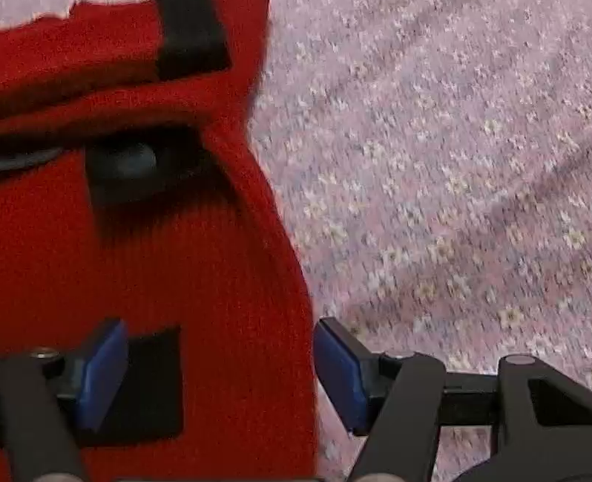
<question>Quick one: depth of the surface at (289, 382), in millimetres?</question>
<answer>roughly 188 millimetres</answer>
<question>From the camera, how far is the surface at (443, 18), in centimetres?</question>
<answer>roughly 36.5 centimetres</answer>
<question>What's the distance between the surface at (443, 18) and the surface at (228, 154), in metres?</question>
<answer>roughly 0.214 metres</answer>
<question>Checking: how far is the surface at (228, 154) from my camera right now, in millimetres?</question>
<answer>roughly 252 millimetres</answer>
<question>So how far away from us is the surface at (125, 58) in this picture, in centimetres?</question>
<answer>roughly 28.6 centimetres</answer>
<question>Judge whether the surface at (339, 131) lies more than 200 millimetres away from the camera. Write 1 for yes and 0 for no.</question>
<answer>1</answer>
